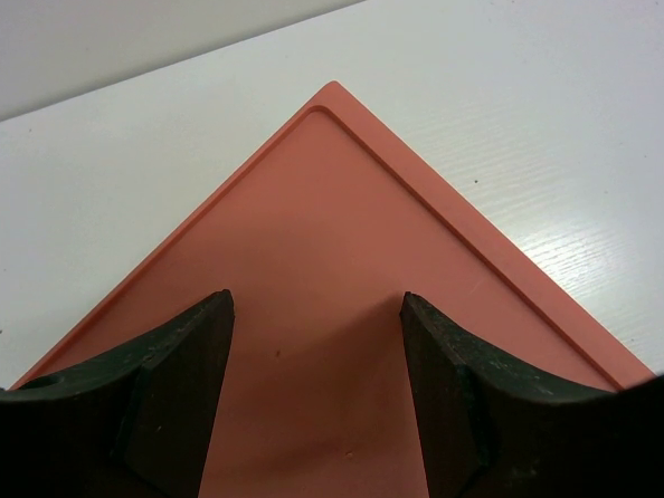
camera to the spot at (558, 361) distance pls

Approximately 150mm

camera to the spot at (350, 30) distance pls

Approximately 307mm

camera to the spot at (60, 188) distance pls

Approximately 302mm

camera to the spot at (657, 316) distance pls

Approximately 282mm

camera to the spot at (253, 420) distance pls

Approximately 151mm

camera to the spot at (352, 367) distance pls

Approximately 152mm

